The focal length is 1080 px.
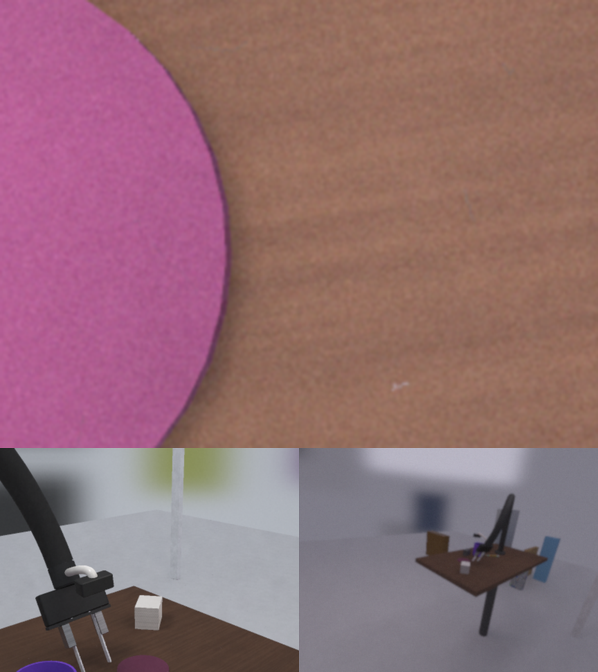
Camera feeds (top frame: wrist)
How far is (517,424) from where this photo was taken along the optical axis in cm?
15.9

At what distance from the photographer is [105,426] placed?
0.544 ft

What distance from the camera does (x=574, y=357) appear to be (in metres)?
0.16

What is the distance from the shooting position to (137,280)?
0.17m

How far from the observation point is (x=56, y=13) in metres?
0.17

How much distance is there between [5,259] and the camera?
6.71 inches

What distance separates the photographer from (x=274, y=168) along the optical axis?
169 mm

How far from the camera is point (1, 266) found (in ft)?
0.56

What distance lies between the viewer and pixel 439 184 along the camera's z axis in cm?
16.4
